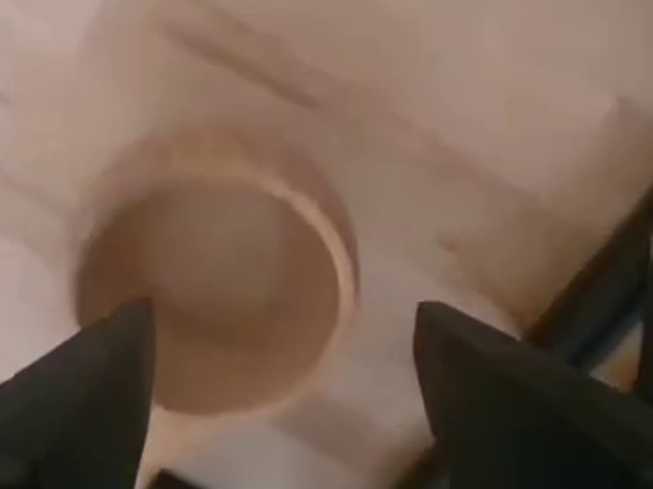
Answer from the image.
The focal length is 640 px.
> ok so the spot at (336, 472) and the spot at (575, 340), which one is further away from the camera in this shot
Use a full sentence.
Between the spot at (575, 340) and the spot at (336, 472), the one that lies farther from the camera is the spot at (336, 472).
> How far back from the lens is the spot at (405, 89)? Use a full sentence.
The distance between the lens and the spot at (405, 89) is 24.1 centimetres.
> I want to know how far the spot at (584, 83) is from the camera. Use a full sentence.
The spot at (584, 83) has a depth from the camera of 24.7 centimetres.
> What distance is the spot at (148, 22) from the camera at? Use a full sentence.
The camera is separated from the spot at (148, 22) by 22.0 centimetres.
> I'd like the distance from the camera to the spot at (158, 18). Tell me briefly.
The spot at (158, 18) is at a depth of 22.0 centimetres.
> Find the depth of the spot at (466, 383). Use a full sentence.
Looking through the camera, the spot at (466, 383) is about 9.1 centimetres away.
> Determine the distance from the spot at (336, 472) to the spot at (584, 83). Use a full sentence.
Measured in 3D, the distance from the spot at (336, 472) to the spot at (584, 83) is 19.8 centimetres.
